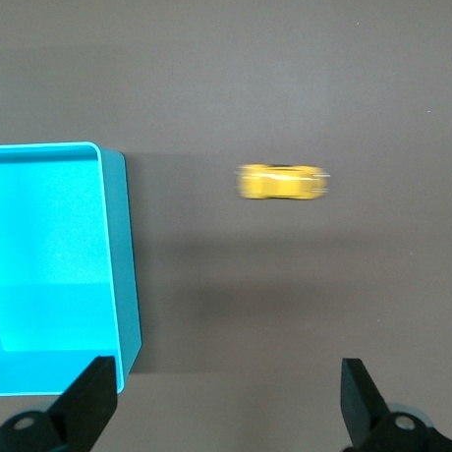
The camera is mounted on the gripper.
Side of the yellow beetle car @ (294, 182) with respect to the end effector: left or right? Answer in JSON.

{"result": "right"}

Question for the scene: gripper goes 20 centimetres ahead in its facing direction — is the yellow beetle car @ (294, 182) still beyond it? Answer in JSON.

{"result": true}

